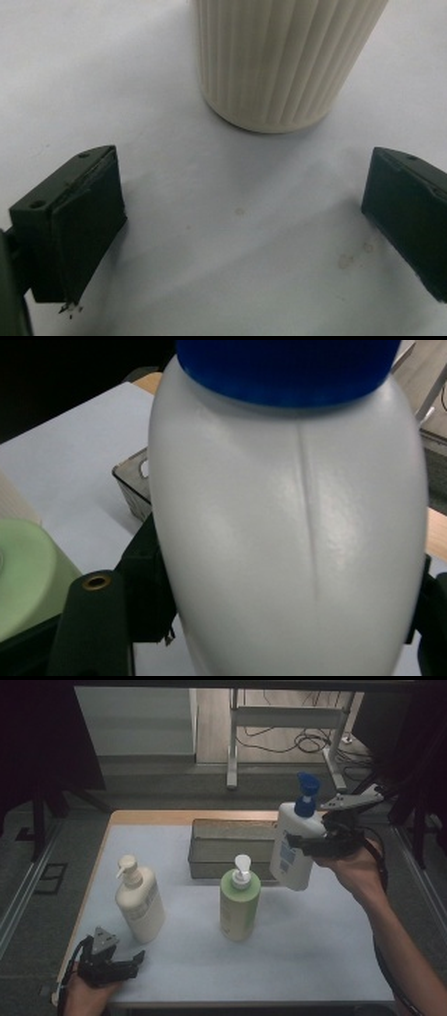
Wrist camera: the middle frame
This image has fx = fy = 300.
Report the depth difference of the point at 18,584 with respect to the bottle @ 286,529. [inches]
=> About 3.5 inches
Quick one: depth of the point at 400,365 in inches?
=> About 72.5 inches
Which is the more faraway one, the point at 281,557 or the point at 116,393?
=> The point at 116,393
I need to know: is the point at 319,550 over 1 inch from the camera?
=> Yes
